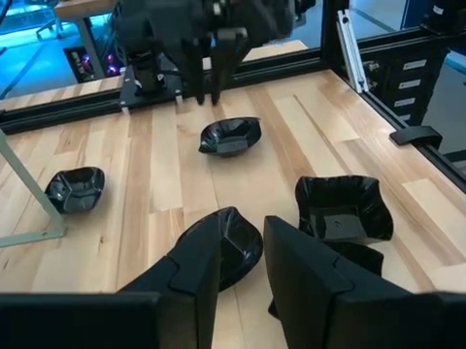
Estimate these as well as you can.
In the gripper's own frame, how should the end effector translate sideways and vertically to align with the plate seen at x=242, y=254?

right by 1.6 cm, then down by 12.1 cm

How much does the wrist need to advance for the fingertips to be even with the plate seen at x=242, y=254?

around 16.8 cm

